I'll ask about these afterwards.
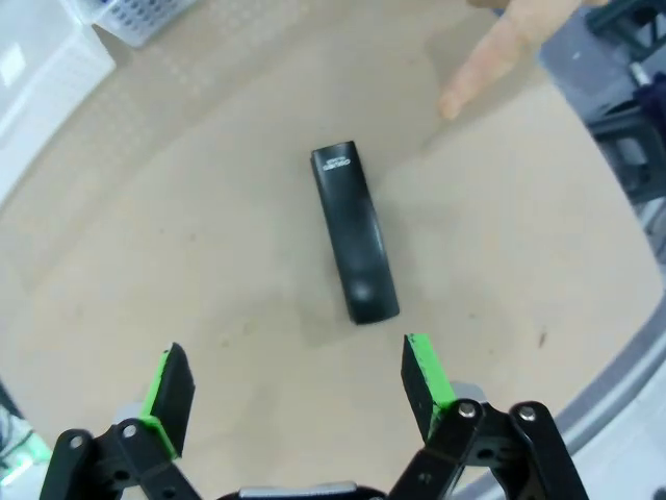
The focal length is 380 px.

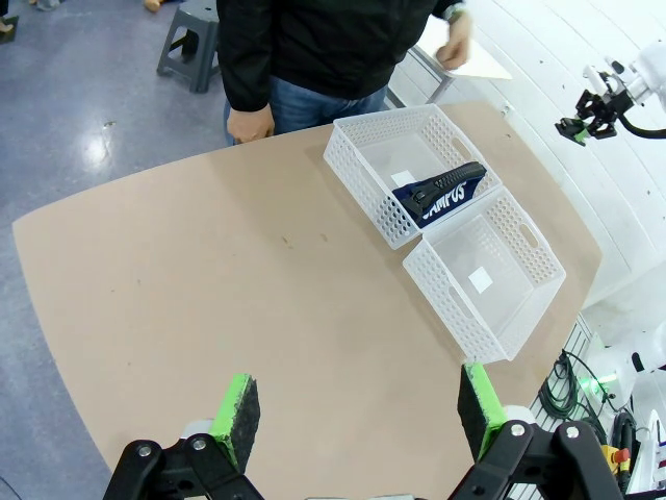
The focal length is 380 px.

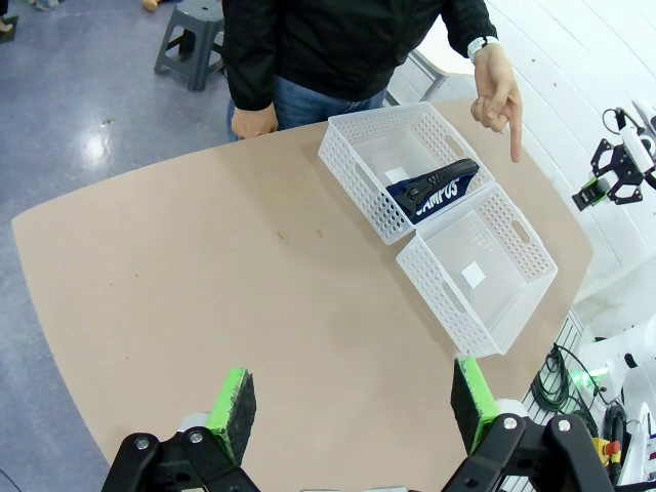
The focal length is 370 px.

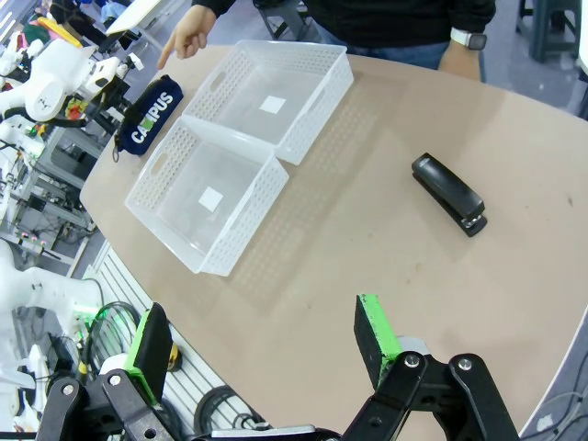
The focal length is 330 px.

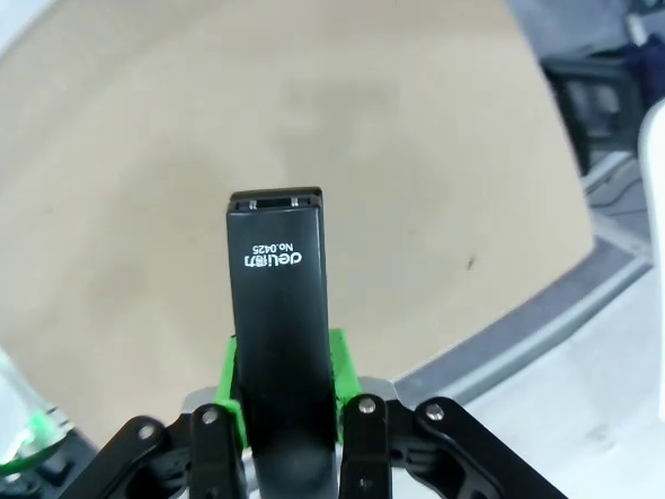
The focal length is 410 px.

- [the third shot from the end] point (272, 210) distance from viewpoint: 499 millimetres
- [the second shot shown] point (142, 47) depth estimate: 1772 millimetres
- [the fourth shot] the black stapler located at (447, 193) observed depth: 356 millimetres
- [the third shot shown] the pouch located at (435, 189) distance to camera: 539 millimetres
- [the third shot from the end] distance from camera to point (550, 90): 1567 millimetres
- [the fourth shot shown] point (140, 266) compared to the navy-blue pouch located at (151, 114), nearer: point (140, 266)
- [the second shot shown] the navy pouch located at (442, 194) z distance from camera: 546 millimetres
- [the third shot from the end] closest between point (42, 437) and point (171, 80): point (42, 437)
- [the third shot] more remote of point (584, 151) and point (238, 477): point (584, 151)
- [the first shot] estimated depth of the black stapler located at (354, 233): 214 millimetres
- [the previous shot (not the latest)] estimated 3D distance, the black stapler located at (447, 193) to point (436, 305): 134 millimetres
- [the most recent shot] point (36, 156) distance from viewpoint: 278 millimetres
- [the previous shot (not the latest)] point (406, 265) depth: 404 millimetres
